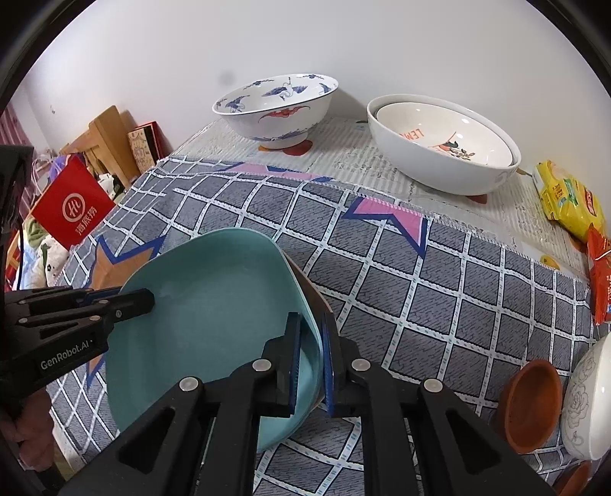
How far would I have to move to get from the spot at (435, 363) to the spot at (500, 361) in a straight line in inches? Number only.
2.5
depth from camera for the spot at (390, 287)
(in inches) Number only.
7.0
what is distance of the spot at (500, 361) to the camera
(in inches) Number only.
5.0
From the camera, how far is the spot at (367, 108) in inches? Number only.
8.7
Which is farther out, the spot at (393, 77) or the spot at (389, 377)?
spot at (393, 77)
Estimate the distance between the camera and the spot at (325, 248). (in inches) Number only.
8.0
Estimate how far from the lens the spot at (435, 363) is. (in inches) Number only.
5.5
